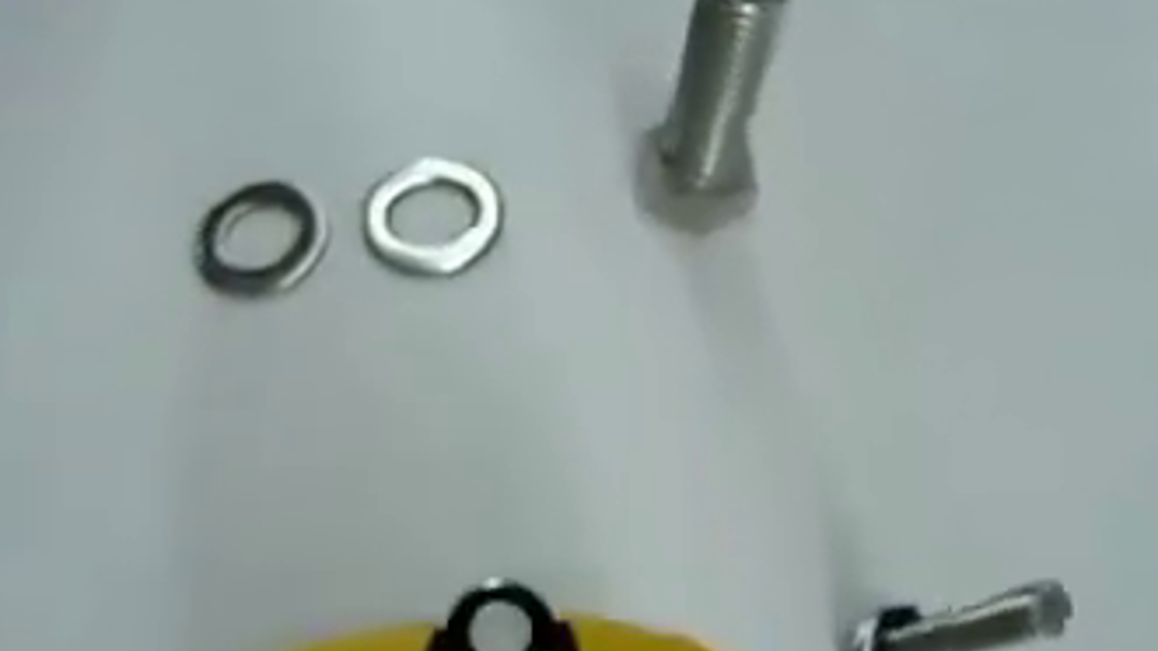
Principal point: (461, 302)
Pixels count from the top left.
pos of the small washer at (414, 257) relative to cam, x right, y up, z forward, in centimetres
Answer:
-1.4, 0.9, 17.6
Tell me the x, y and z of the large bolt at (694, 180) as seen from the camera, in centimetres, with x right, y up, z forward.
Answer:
5.3, 2.7, 17.2
